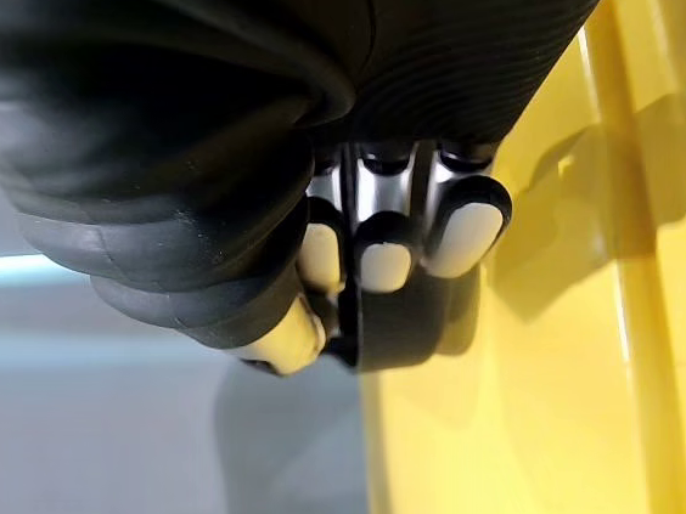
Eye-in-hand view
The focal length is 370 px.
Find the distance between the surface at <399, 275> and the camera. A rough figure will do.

5 inches.

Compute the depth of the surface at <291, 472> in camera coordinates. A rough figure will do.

26 inches.

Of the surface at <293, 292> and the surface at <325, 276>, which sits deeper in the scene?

The surface at <325, 276>.

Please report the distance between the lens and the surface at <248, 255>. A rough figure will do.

3 inches.

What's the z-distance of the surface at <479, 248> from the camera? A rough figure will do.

5 inches.

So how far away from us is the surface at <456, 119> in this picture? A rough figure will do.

3 inches.

